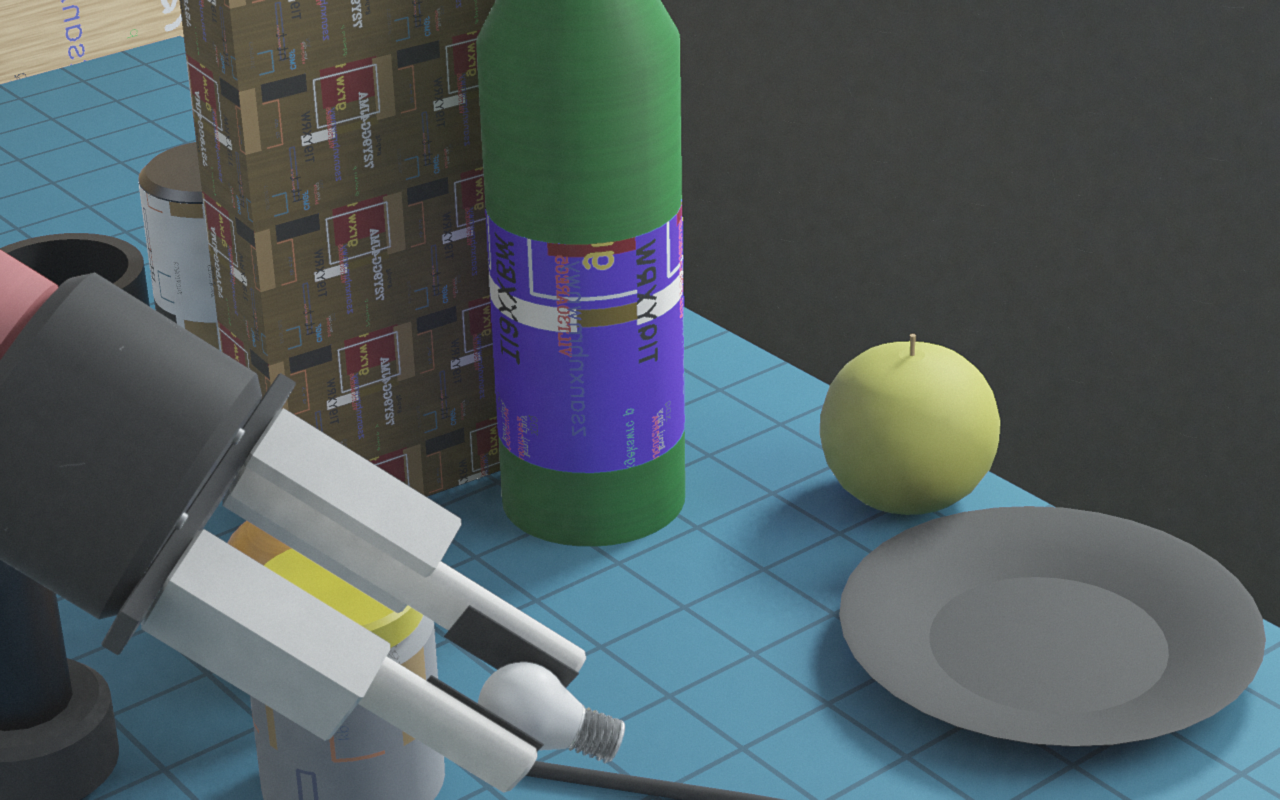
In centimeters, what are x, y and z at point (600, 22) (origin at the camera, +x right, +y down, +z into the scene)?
(-1.6, -15.7, 100.7)

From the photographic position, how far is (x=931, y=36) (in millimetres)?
1496

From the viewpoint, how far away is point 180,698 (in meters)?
1.023

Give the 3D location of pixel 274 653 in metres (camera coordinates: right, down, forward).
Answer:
(-0.101, 0.070, 0.670)

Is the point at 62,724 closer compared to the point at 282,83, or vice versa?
the point at 62,724

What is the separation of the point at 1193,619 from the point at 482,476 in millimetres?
347

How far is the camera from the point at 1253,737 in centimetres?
98.5

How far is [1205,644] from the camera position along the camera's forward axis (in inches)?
40.34

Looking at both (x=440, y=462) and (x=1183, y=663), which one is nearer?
(x=1183, y=663)

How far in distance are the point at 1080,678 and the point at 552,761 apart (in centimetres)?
22.5

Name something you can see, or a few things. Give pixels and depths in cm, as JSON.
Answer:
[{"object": "bulb", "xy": [550, 712], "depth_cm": 69.8}]

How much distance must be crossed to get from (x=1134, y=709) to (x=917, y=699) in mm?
89

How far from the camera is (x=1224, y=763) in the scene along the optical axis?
971 mm

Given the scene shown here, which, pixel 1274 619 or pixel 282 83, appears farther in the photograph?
pixel 1274 619

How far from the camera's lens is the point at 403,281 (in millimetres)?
1102

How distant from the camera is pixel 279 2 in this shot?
1008 mm

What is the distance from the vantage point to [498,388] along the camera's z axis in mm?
1114

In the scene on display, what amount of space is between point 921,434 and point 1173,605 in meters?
0.134
